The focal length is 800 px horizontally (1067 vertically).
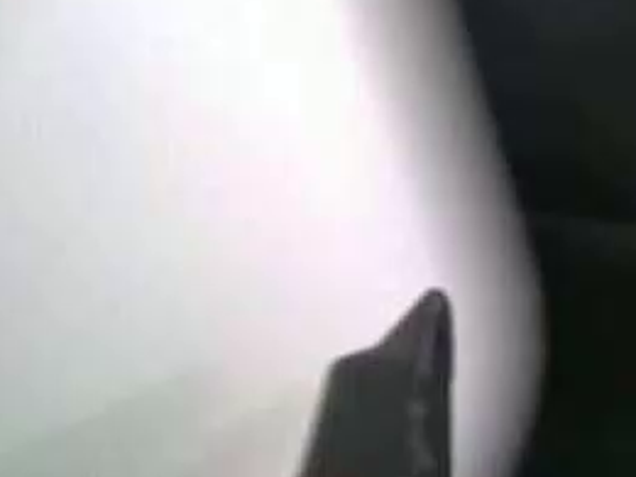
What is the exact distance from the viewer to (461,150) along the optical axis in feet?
1.45

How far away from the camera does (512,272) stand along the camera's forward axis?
419 mm

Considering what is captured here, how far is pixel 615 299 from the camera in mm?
376

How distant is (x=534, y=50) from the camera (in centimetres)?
40.8

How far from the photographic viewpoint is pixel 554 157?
1.312ft

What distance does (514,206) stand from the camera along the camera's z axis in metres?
0.42

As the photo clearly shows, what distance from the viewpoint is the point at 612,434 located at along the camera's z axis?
378mm
